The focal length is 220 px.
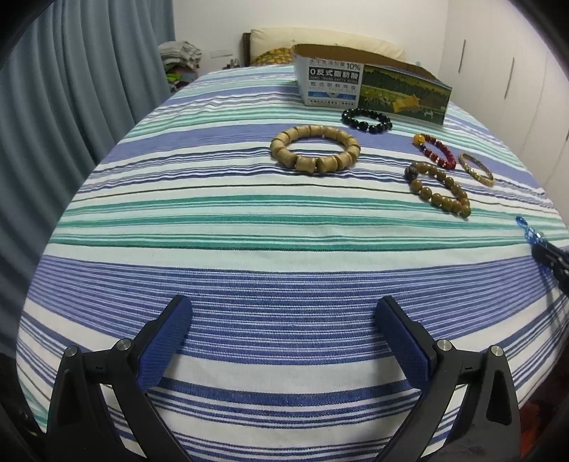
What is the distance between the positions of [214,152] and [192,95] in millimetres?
306

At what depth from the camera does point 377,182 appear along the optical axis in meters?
0.176

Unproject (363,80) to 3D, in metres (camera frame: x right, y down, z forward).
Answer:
(0.122, -0.233, 0.252)

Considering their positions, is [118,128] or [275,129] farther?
[118,128]

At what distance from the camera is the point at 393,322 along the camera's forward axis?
0.084 metres

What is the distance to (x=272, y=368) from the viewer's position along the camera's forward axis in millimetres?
90

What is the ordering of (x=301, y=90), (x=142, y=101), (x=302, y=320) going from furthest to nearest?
1. (x=142, y=101)
2. (x=301, y=90)
3. (x=302, y=320)

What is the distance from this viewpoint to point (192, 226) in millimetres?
144

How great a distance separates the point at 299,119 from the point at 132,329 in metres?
0.283

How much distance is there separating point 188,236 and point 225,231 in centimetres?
2.6

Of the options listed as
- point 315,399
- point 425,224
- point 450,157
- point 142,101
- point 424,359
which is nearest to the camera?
point 424,359

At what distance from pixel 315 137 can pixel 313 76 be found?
0.418ft

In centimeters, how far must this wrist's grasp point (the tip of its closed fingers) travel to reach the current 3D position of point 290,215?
5.2

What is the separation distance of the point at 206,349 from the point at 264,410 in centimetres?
4.1

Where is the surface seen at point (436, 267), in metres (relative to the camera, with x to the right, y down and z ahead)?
(0.105, 0.022, 0.122)

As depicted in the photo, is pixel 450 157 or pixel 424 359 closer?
pixel 424 359

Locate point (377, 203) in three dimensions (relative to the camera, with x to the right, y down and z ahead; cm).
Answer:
(7.4, -2.4, 15.8)

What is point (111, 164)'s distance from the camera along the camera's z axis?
0.697 ft

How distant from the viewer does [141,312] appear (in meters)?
0.104

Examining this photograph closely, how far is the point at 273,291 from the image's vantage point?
11.5cm

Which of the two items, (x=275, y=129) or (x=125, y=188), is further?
(x=275, y=129)

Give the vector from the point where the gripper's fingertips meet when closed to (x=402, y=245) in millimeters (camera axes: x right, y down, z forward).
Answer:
(82, -28, 3)

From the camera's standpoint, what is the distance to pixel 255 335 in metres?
0.101

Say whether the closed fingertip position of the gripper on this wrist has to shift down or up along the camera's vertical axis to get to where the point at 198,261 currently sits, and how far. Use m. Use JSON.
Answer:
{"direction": "up", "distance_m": 0.019}

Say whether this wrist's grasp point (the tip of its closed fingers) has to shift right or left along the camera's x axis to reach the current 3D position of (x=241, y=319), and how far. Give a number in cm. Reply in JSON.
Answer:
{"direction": "left", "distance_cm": 2.1}

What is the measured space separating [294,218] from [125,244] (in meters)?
0.128

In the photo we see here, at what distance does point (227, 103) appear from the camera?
1.012 feet
